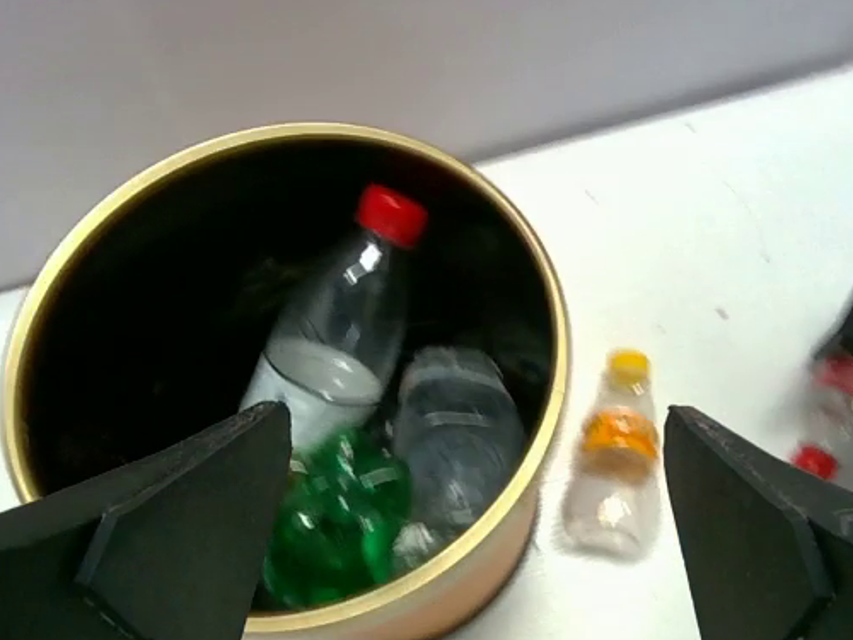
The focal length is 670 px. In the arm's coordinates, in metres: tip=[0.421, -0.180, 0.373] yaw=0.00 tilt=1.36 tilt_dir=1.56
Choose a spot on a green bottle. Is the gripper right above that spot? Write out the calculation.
Green bottle: pixel (345, 509)
Where the gripper would land: (472, 519)
Gap right in the image ~ -0.051 m
Gap up in the image ~ 0.011 m
Image right, in the arm's axes = (cos(yaw), sin(yaw)) = (cos(0.00), sin(0.00)) = (1.000, 0.000)
Image up, in the arm's axes = (-sin(yaw), cos(yaw)) = (0.000, 1.000)
Move = gap right * image right + gap up * image up = -0.051 * (1.000, 0.000) + 0.011 * (0.000, 1.000) = (-0.051, 0.011) m
Target = tip + move = (0.421, -0.180) + (-0.051, 0.011) = (0.370, -0.169) m
Length of the move = sqrt((-0.051)**2 + 0.011**2) = 0.052 m
Lined up (within 0.02 m)? 0.052 >= 0.02, so no
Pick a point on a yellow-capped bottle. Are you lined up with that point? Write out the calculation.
Yellow-capped bottle: pixel (609, 509)
Where the gripper would land: (472, 519)
Gap right in the image ~ 0.102 m
Gap up in the image ~ 0.066 m
Image right, in the arm's axes = (cos(yaw), sin(yaw)) = (cos(0.00), sin(0.00)) = (1.000, 0.000)
Image up, in the arm's axes = (-sin(yaw), cos(yaw)) = (0.000, 1.000)
Move = gap right * image right + gap up * image up = 0.102 * (1.000, 0.000) + 0.066 * (0.000, 1.000) = (0.102, 0.066) m
Target = tip + move = (0.421, -0.180) + (0.102, 0.066) = (0.523, -0.114) m
Length of the move = sqrt(0.102**2 + 0.066**2) = 0.121 m
Lined up (within 0.02 m)? 0.121 >= 0.02, so no
